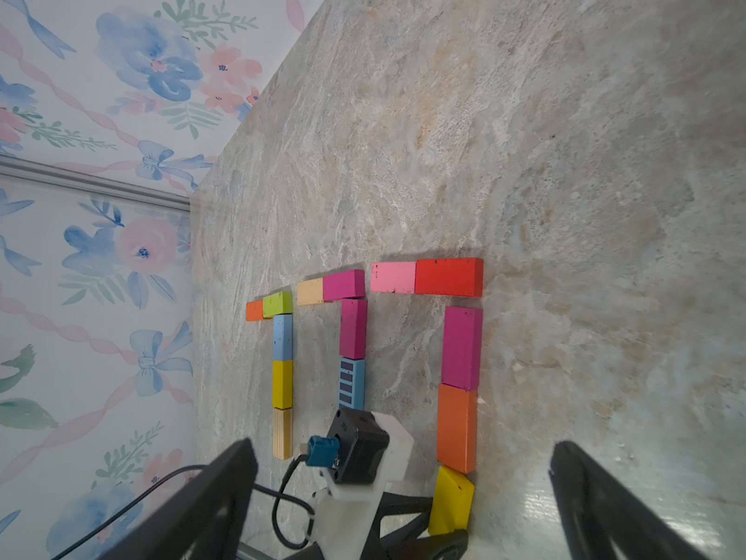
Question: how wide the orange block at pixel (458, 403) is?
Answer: The real-world width of the orange block at pixel (458, 403) is close to 33 millimetres.

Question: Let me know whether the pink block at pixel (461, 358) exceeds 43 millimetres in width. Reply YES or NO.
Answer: NO

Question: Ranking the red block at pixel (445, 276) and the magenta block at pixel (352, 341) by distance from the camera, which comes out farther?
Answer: Given the red block at pixel (445, 276) and the magenta block at pixel (352, 341), the farther one from the lens is the magenta block.

